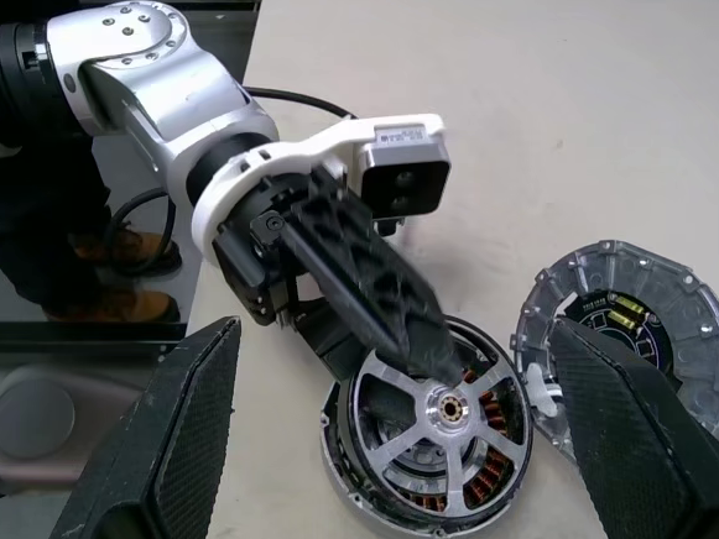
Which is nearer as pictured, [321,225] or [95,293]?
[321,225]

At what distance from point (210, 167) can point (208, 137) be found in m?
0.013

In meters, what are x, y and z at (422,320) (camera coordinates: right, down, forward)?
(0.017, 0.014, 0.137)

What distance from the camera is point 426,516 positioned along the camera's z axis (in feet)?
0.620

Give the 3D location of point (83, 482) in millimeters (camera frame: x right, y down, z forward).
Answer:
(-36, 28, 63)

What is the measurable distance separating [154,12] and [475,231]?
0.712ft

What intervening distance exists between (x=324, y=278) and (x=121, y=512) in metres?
0.096

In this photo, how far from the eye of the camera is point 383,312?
13.6cm

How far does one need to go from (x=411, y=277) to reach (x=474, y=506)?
0.109 metres

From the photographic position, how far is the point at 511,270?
29.6 centimetres

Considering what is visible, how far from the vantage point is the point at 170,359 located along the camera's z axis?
0.085m

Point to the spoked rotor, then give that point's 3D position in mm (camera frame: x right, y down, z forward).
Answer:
[443, 411], at (36, 60, 209)

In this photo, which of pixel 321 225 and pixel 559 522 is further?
pixel 559 522

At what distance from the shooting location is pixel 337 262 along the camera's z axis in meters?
0.149

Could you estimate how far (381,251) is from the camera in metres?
0.154

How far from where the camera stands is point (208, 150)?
205mm

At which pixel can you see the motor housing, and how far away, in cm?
[498, 490], 19.9 cm

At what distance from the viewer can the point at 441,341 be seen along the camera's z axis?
13.7 cm

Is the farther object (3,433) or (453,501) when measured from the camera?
(3,433)
